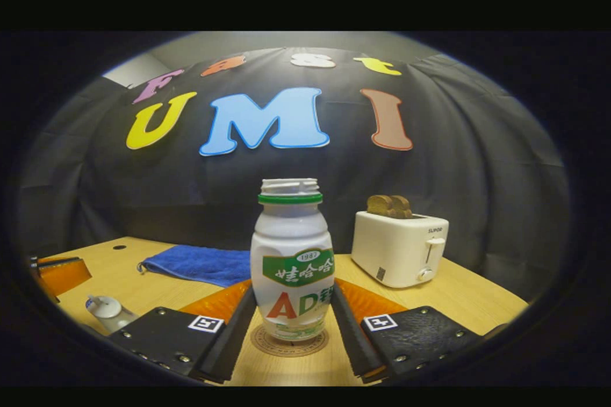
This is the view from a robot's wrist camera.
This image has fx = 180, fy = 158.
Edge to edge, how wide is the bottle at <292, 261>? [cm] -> 5.5 centimetres
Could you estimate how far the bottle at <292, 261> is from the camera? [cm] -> 9.9 centimetres
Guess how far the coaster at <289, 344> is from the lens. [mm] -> 145 millimetres
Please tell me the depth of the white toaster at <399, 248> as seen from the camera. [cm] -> 24.1 centimetres
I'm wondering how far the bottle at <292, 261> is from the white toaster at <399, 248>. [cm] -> 24.2 centimetres
